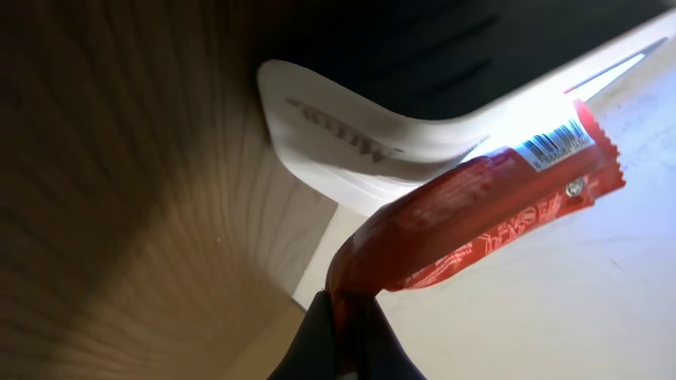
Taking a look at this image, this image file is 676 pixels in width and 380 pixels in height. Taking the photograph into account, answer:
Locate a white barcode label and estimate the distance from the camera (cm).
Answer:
[555,143], 8.5 cm

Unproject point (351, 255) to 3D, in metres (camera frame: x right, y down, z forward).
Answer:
(0.004, 0.016, 0.084)

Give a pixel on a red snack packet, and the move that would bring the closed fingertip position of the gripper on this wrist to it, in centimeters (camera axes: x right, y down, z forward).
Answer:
(464, 221), offset (3.0, -2.7, -1.7)

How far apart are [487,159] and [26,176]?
10.4 cm

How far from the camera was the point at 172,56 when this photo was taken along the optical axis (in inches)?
3.19

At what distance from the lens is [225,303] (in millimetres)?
334

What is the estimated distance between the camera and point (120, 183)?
3.82 inches

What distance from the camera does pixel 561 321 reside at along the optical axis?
0.303 m

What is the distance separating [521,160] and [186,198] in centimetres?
11.5

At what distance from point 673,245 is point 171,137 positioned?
0.281m

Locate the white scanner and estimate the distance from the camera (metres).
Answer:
(338, 137), 0.106 metres

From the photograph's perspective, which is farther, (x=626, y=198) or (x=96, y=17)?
(x=626, y=198)

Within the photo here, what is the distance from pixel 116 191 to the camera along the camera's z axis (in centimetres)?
9.8

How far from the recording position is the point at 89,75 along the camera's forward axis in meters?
0.068

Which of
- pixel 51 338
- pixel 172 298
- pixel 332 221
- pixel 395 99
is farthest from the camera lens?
pixel 332 221

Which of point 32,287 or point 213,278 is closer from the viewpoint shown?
point 32,287

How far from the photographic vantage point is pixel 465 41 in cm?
9.5

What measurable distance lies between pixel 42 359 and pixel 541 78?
19.1cm

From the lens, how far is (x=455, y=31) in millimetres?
97

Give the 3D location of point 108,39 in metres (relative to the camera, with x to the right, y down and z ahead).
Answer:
(-0.044, -0.029, 0.066)
